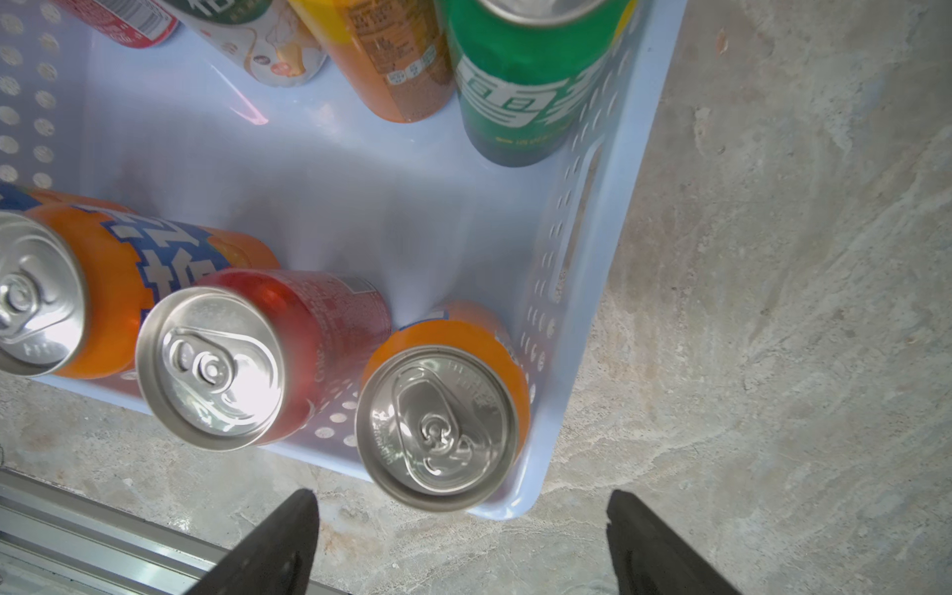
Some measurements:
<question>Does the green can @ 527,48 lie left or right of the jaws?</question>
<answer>right</answer>
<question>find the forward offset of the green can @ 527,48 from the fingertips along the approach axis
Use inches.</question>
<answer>roughly 2.3 in</answer>
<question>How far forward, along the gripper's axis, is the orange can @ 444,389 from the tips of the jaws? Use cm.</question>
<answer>roughly 2.2 cm</answer>
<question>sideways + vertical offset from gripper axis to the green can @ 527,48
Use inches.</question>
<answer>0.7 in right, then 4.3 in up</answer>
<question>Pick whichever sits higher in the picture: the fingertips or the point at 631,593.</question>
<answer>the fingertips</answer>
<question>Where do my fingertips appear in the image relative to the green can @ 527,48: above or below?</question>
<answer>below</answer>
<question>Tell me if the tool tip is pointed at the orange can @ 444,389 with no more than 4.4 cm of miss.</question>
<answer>yep</answer>
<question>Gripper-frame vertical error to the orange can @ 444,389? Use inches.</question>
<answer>0.8 in up</answer>
